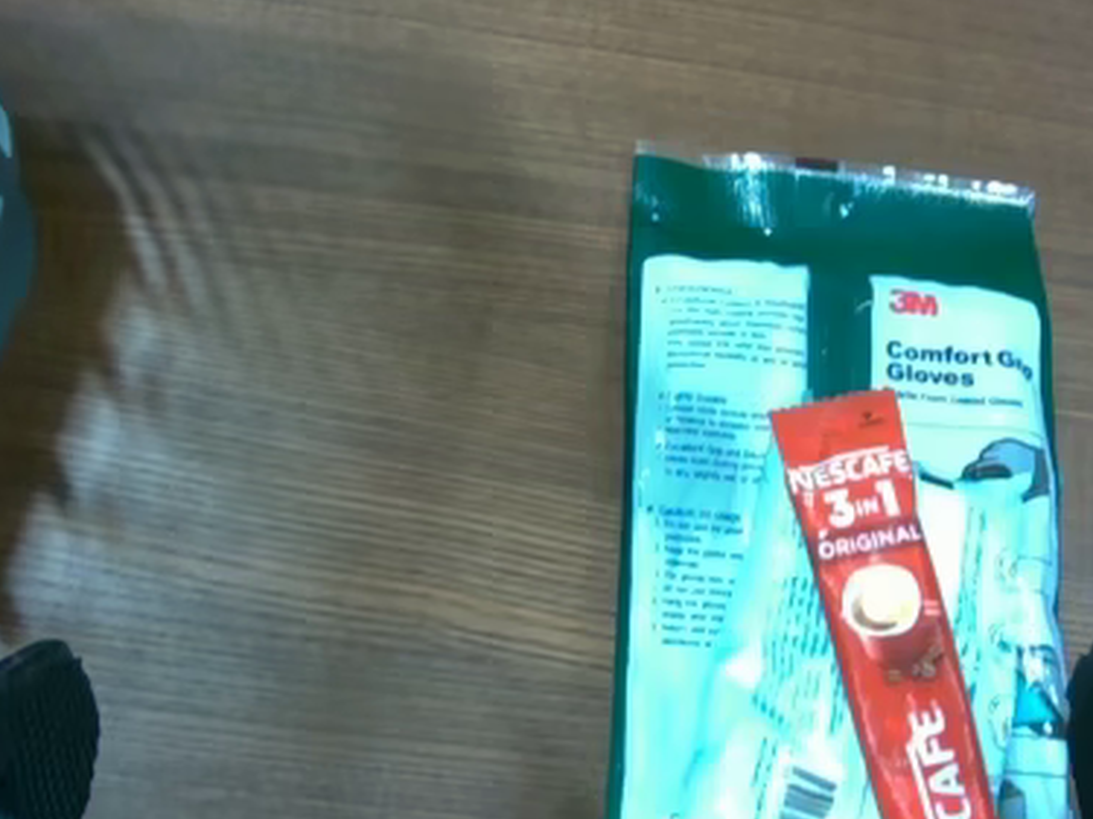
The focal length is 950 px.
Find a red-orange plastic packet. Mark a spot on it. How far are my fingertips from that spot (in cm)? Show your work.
Where the fingertips would meet: at (579, 693), depth ~ 9.5 cm
Red-orange plastic packet: at (840, 432), depth ~ 23.8 cm
Forward = object depth - fingertip depth = 23.8 - 9.5 = 14.3 cm
Right of the fingertips ~ 6.4 cm
Down from the fingertips ~ -1.5 cm
Total distance = sqrt(forward**2 + right**2 + down**2) = sqrt(14.3**2 + 6.4**2 + (-1.5)**2) = 15.7 cm
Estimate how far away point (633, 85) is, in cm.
32.9
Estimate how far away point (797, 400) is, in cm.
28.1
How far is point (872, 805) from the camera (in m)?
0.22
